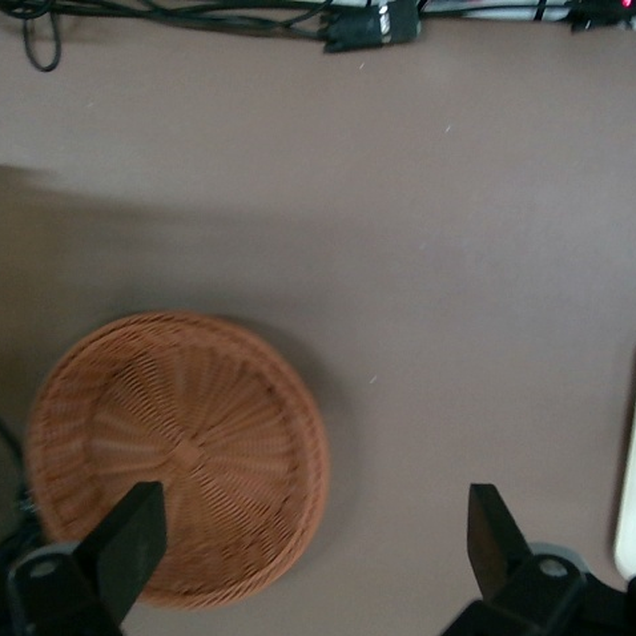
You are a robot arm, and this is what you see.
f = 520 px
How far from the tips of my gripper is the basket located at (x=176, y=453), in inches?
16.2 inches

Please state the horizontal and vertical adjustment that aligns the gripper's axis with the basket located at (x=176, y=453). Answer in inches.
left by 6.8 inches / down by 5.4 inches

